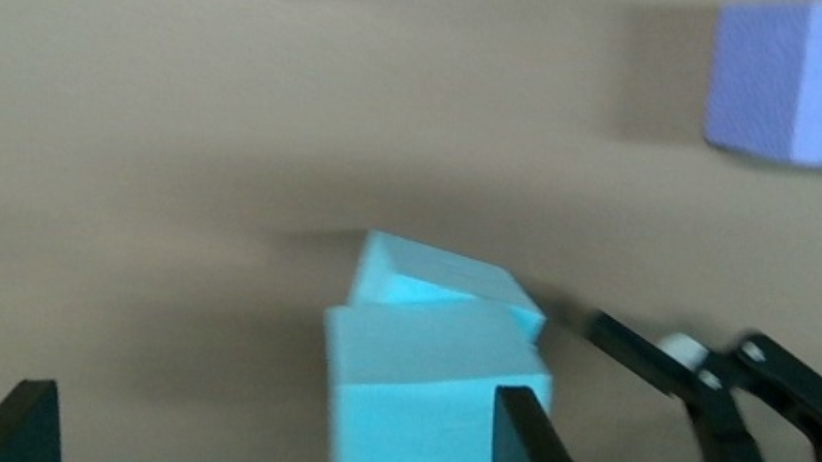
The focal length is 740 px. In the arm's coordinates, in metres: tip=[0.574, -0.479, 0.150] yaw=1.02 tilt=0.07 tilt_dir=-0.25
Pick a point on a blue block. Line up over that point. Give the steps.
Blue block: pixel (821, 80)
Where the gripper would land: (294, 211)
Gap right in the picture: about 0.185 m
Gap up in the picture: about 0.060 m
Picture right, in the arm's axes = (cos(yaw), sin(yaw)) = (cos(1.02), sin(1.02)) = (0.523, 0.852)
Picture up, in the arm's axes = (-sin(yaw), cos(yaw)) = (-0.852, 0.523)
Move = gap right * picture right + gap up * picture up = 0.185 * (0.523, 0.852) + 0.060 * (-0.852, 0.523) = (0.046, 0.189) m
Target = tip + move = (0.574, -0.479) + (0.046, 0.189) = (0.620, -0.290) m
Distance to move = sqrt(0.046^2 + 0.189^2) = 0.195 m
Lined up before moving (within 0.02 m)? 0.195 >= 0.02, so no
